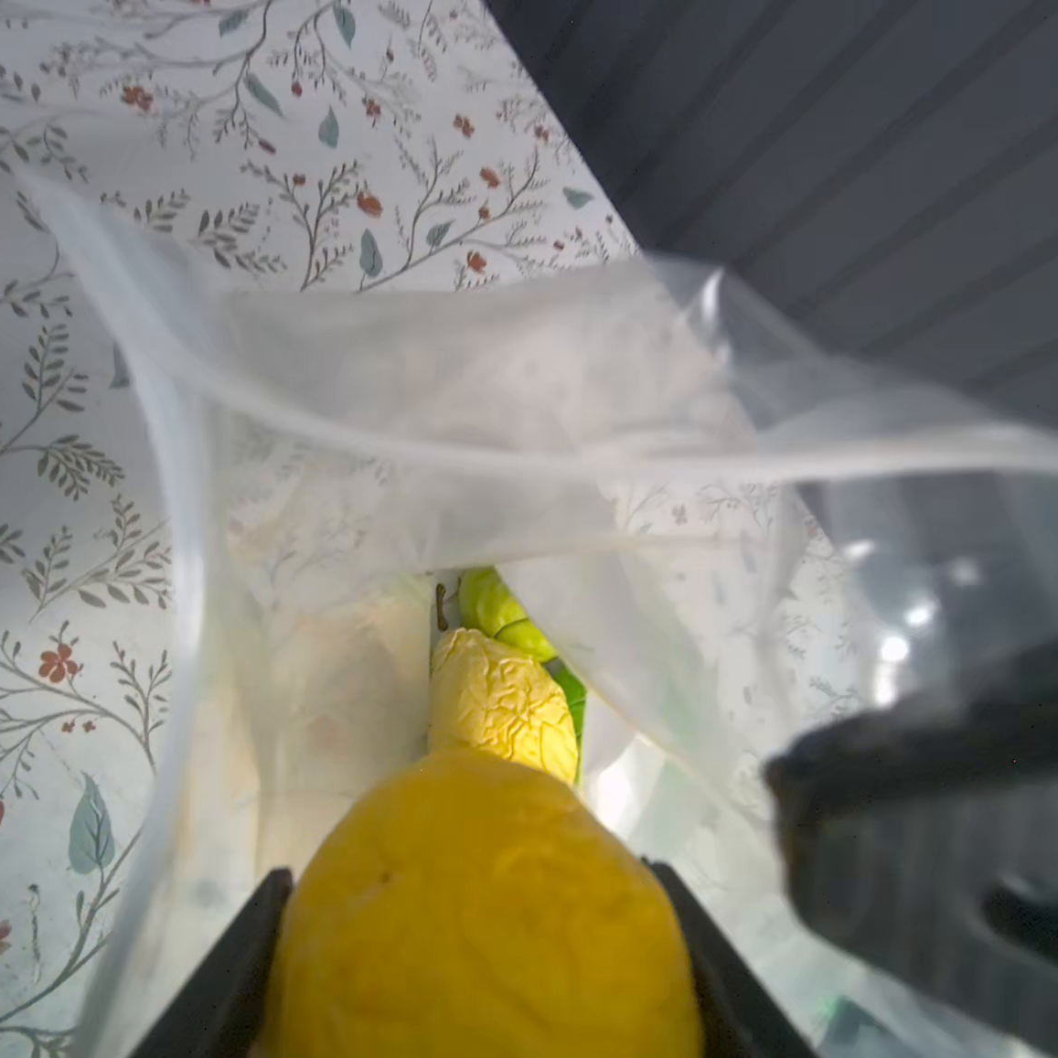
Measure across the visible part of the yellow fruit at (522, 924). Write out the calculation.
Real span ≈ 4.9 cm
Edges: (282, 924), (677, 924)
Apparent span = 677 − 282 = 395 px
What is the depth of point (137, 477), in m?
0.27
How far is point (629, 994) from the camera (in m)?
0.07
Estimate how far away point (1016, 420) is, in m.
0.43
